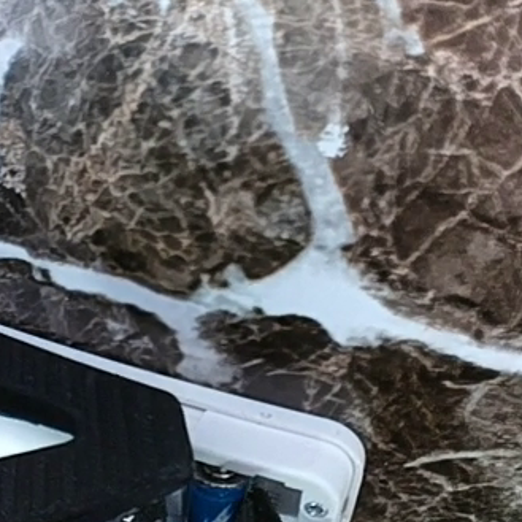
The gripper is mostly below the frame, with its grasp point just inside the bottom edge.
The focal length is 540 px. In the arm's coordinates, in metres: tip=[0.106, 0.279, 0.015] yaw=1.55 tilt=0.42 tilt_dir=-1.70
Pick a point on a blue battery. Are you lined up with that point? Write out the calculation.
Blue battery: pixel (216, 492)
Spot straight below the gripper: (226, 475)
Offset right in the image ≈ 0.004 m
Offset up in the image ≈ 0.011 m (as if seen from straight overhead; perspective puts the point's pixel below the landing spot)
Image right, in the arm's axes = (cos(yaw), sin(yaw)) = (cos(1.55), sin(1.55)) = (0.021, 1.000)
Image up, in the arm's axes = (-sin(yaw), cos(yaw)) = (-1.000, 0.021)
Move = offset right × image right + offset up × image up = 0.004 × (0.021, 1.000) + 0.011 × (-1.000, 0.021) = (-0.011, 0.004) m
Target = tip + move = (0.106, 0.279) + (-0.011, 0.004) = (0.095, 0.283) m
Length of the move = √((-0.011)² + 0.004²) = 0.012 m
Lined up (within 0.02 m)? 0.012 < 0.02, so yes
